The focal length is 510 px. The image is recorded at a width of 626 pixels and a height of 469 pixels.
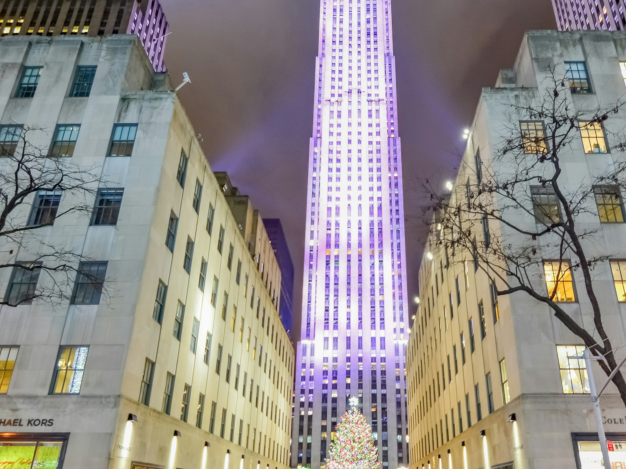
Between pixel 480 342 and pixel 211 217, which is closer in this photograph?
pixel 480 342

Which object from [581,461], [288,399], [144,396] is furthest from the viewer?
[288,399]

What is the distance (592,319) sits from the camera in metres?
25.8

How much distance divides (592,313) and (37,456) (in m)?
28.5

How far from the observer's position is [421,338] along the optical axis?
65.9m

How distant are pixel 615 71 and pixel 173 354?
113 ft

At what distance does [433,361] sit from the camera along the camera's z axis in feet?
178

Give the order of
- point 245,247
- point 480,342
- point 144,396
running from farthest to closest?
1. point 245,247
2. point 480,342
3. point 144,396

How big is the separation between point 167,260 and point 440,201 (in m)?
16.7

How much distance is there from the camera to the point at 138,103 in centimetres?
3268

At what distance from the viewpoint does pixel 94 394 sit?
2479cm

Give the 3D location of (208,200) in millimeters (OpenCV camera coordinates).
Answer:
(-7728, -2575, 38876)

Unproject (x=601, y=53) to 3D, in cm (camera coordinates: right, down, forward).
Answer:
(1995, -1248, 3350)

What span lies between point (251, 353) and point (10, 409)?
2848 centimetres

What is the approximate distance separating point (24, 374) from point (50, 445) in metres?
3.75

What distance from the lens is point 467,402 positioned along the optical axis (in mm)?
37424

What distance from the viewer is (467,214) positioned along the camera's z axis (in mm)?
38393

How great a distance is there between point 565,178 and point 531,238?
15.7 ft

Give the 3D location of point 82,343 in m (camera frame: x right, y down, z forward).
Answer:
(-11.38, 5.47, 26.13)

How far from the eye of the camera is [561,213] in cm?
2571

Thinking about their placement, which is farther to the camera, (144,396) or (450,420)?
(450,420)

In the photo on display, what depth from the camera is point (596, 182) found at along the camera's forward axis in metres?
29.0

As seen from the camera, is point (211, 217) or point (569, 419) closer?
point (569, 419)
